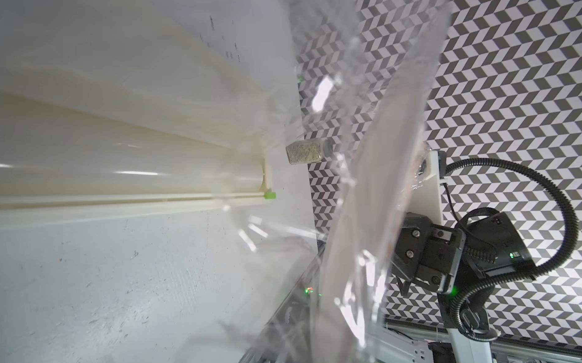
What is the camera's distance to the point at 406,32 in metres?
0.556

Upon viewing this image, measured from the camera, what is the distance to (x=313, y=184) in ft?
2.575

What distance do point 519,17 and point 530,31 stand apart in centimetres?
3.9

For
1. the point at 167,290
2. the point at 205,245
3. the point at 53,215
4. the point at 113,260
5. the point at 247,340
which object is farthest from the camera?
the point at 247,340

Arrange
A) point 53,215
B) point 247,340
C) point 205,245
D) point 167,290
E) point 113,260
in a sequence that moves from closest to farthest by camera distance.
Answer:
point 53,215 < point 113,260 < point 167,290 < point 205,245 < point 247,340

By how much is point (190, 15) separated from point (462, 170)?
28.92 inches

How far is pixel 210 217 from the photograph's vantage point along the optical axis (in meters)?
0.361

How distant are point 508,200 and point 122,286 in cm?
84.4

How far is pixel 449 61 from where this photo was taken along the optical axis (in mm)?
537

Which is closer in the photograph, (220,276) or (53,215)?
(53,215)

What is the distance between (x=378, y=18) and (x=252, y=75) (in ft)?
1.345

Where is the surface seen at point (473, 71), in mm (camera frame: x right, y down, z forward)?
(466, -264, 518)

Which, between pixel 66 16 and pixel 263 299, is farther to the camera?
pixel 263 299

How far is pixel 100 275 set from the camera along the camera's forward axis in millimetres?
224

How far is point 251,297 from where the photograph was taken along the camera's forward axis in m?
0.442

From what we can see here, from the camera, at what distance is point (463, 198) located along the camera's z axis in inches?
23.27

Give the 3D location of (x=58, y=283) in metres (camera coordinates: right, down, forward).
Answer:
(-0.214, 0.088, 0.196)

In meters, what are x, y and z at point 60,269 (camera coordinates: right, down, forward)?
(-0.214, 0.076, 0.198)

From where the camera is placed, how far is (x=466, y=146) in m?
0.550

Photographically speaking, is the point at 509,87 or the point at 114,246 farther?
the point at 509,87

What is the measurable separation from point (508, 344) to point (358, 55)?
920mm

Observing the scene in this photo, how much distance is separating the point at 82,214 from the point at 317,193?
648mm

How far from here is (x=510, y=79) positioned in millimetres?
488
